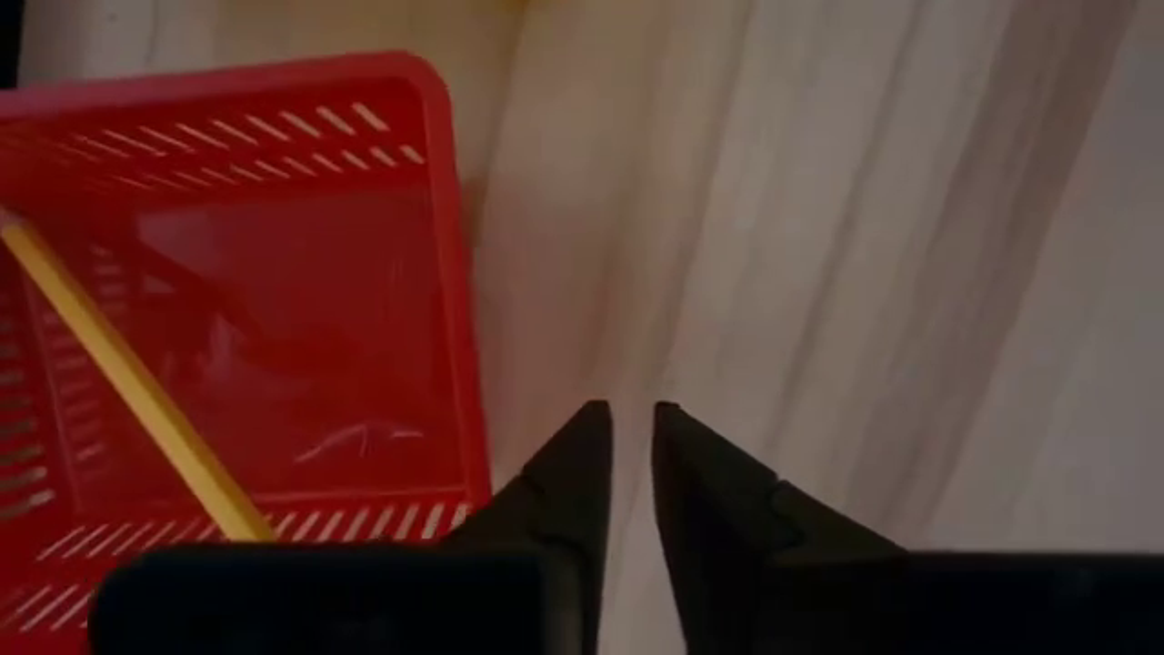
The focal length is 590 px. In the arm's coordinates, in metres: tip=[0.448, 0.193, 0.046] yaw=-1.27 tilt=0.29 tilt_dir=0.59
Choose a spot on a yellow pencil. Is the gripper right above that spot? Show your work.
Yellow pencil: at (126, 372)
Spot straight below the gripper: (639, 389)
Gap right in the image ≈ -0.106 m
Gap up in the image ≈ 0.011 m
Image right, in the arm's axes = (cos(yaw), sin(yaw)) = (cos(-1.27), sin(-1.27)) = (0.296, -0.955)
Image up, in the arm's axes = (-sin(yaw), cos(yaw)) = (0.955, 0.296)
Move = gap right × image right + gap up × image up = -0.106 × (0.296, -0.955) + 0.011 × (0.955, 0.296) = (-0.021, 0.104) m
New position = tip + move = (0.448, 0.193) + (-0.021, 0.104) = (0.427, 0.297) m
Length of the move = √((-0.021)² + 0.104²) = 0.106 m
Lined up (within 0.02 m)? 0.106 ≥ 0.02, so no
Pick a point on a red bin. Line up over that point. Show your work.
Red bin: at (239, 273)
Spot straight below the gripper: (639, 389)
Gap right in the image ≈ -0.108 m
Gap up in the image ≈ 0.031 m
Image right, in the arm's axes = (cos(yaw), sin(yaw)) = (cos(-1.27), sin(-1.27)) = (0.296, -0.955)
Image up, in the arm's axes = (-sin(yaw), cos(yaw)) = (0.955, 0.296)
Move = gap right × image right + gap up × image up = -0.108 × (0.296, -0.955) + 0.031 × (0.955, 0.296) = (-0.002, 0.112) m
New position = tip + move = (0.448, 0.193) + (-0.002, 0.112) = (0.446, 0.305) m
Length of the move = √((-0.002)² + 0.112²) = 0.112 m
Lined up before moving (within 0.02 m)? 0.112 ≥ 0.02, so no
